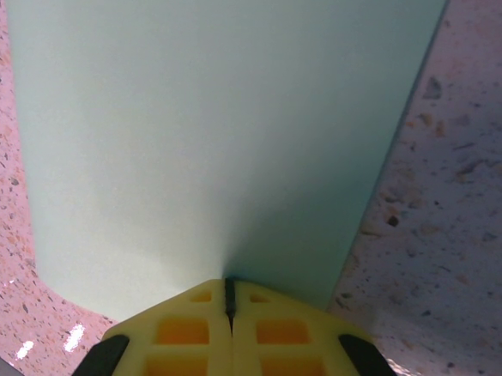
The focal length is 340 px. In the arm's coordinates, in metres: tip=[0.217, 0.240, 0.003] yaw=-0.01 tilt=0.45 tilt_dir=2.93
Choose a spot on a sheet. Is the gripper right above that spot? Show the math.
Sheet: pixel (227, 118)
Going straight down, the gripper lands at: (233, 298)
Error right in the picture ≈ 0.000 m
Error up in the picture ≈ 0.050 m
Picture right, in the arm's axes = (cos(yaw), sin(yaw)) = (cos(-0.01), sin(-0.01)) = (1.000, -0.010)
Picture up, in the arm's axes = (-sin(yaw), cos(yaw)) = (0.010, 1.000)
Move = error right * picture right + error up * picture up = 0.000 * (1.000, -0.010) + 0.050 * (0.010, 1.000) = (0.001, 0.050) m
Goal = tip + move = (0.217, 0.240) + (0.001, 0.050) = (0.218, 0.290) m
Length of the move = sqrt(0.001^2 + 0.050^2) = 0.050 m
Lined up (within 0.02 m)? 0.050 >= 0.02, so no
